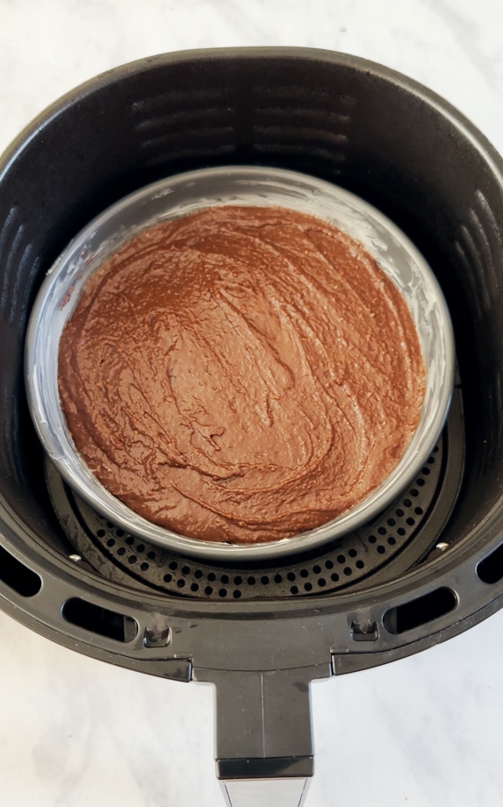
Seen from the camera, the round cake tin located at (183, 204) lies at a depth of 428 millimeters.
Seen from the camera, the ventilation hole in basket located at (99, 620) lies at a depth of 324 millimeters.
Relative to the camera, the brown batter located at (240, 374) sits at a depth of 403 millimeters.
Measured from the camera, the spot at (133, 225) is 423 millimeters away.
